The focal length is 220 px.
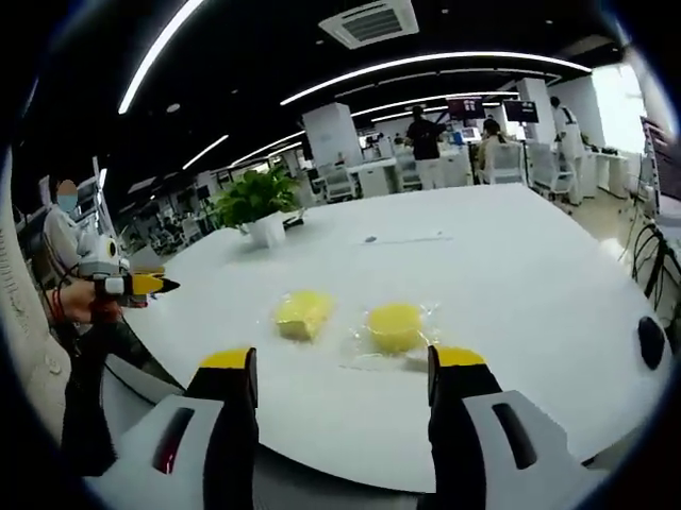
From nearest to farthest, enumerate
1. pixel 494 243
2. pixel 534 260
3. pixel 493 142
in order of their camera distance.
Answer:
pixel 534 260 → pixel 494 243 → pixel 493 142

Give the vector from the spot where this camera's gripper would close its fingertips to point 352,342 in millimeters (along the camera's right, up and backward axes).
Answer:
(6, -92, -214)

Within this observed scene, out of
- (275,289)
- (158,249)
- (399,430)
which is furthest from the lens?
(158,249)

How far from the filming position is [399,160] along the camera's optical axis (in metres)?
3.123

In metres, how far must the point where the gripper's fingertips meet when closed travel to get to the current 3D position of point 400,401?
0.172

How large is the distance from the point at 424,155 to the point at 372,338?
286.7 centimetres

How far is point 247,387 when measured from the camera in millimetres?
70

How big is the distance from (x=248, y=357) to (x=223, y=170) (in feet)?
22.392

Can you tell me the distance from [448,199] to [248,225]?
85.8 centimetres

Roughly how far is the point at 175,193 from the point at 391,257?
668.8 cm

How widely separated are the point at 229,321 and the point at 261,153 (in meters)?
6.168

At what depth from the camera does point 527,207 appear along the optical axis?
59.1 cm

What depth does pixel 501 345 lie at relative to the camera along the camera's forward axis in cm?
23.7

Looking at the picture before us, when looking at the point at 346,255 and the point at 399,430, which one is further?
the point at 346,255

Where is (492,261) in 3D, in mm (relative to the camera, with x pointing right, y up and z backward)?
(328, -23, -413)

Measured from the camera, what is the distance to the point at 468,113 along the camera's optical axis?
2.485m

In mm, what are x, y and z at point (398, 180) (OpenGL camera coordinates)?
(869, 1106, -3281)

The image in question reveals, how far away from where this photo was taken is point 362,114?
558.9 cm

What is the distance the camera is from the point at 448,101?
2504 millimetres

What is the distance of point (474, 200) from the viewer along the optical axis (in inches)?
31.07

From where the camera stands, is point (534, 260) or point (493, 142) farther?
point (493, 142)

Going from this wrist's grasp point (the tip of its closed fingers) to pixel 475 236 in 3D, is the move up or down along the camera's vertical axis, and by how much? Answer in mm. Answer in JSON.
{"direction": "up", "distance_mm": 96}

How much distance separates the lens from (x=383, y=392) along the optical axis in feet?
0.800

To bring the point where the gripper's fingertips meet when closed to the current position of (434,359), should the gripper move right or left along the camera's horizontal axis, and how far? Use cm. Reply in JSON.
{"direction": "right", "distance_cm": 2.8}

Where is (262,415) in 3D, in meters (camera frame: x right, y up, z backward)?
(-0.113, -0.233, -0.240)

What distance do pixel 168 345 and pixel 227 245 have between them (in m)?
0.861

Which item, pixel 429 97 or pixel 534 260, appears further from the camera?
pixel 429 97
